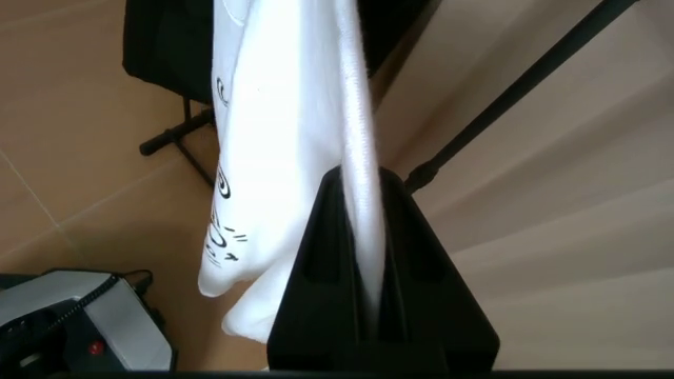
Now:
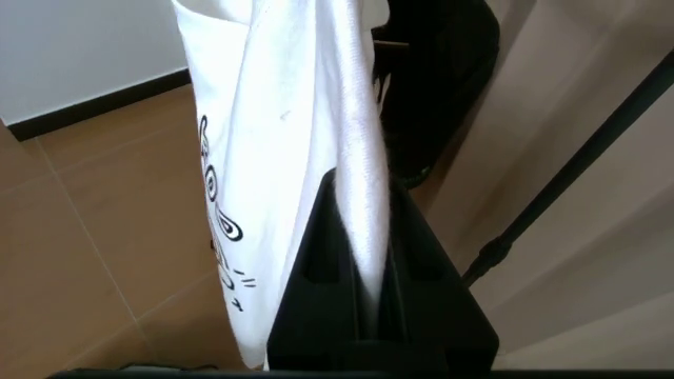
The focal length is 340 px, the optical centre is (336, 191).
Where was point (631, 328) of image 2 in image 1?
[524, 245]
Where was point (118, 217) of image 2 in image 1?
[23, 112]
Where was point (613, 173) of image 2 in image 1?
[540, 108]
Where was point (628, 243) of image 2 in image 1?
[537, 174]
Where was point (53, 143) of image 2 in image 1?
out of view
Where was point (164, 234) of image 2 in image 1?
[85, 135]
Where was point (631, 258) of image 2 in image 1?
[537, 187]
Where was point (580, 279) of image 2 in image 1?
[493, 203]
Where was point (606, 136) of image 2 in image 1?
[538, 73]
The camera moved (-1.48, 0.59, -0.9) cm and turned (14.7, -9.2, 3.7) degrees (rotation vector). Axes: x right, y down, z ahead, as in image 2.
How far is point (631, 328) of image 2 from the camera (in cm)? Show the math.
In image 1: (524, 245)
Lens distortion: small
With the camera's turn undone = (524, 245) rotated by (-14.7, 9.2, -3.7) degrees = (630, 336)
Shift in y = 336 - 328 = 8 px, too small to triangulate
Depth ≈ 62.1 cm
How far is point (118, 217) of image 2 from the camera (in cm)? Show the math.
In image 1: (23, 112)
Lens distortion: too large to triangulate
Depth ≈ 129.3 cm
